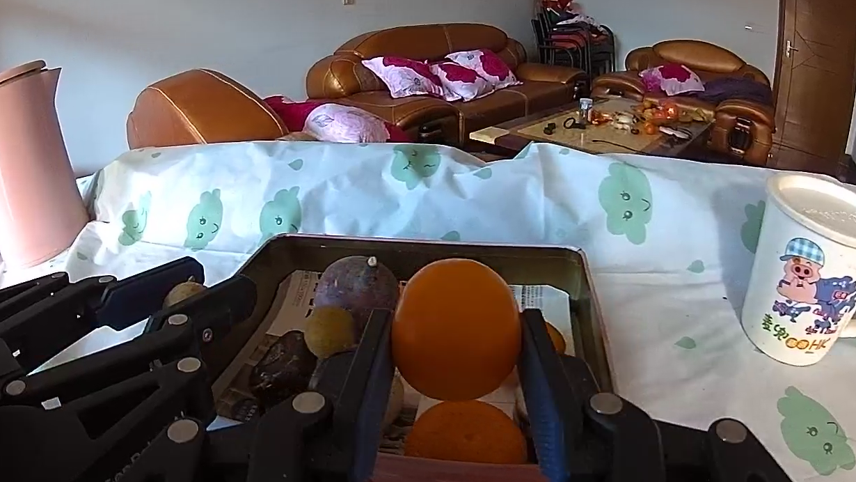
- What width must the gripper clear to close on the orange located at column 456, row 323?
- 3.3 centimeters
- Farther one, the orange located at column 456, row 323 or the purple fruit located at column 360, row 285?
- the purple fruit
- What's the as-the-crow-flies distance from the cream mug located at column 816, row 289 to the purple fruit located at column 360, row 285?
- 25.3 centimeters
